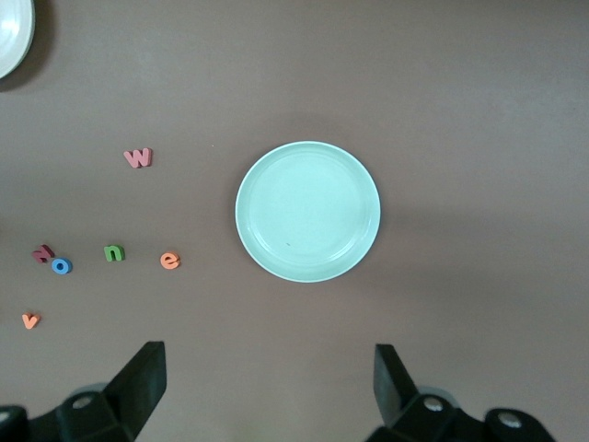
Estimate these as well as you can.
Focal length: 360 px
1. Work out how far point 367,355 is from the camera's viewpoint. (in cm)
57.1 cm.
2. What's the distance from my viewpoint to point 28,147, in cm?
49.7 cm.
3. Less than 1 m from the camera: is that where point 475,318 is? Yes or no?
Yes.
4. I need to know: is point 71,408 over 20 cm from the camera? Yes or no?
No.
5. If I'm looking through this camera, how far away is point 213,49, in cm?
46.1 cm.
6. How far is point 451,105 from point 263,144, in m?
0.257 m.
